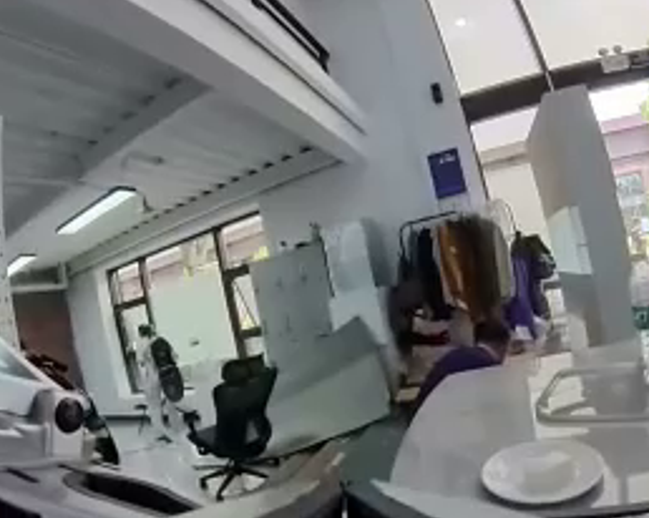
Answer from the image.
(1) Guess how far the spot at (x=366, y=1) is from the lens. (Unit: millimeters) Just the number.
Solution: 3906
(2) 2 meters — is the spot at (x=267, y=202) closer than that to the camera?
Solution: no
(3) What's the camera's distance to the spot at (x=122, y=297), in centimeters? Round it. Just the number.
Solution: 534
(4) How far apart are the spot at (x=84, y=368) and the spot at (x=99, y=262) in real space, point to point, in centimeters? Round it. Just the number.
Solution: 165
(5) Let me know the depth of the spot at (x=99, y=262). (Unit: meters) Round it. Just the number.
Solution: 5.14
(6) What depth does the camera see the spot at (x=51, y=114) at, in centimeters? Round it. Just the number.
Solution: 229
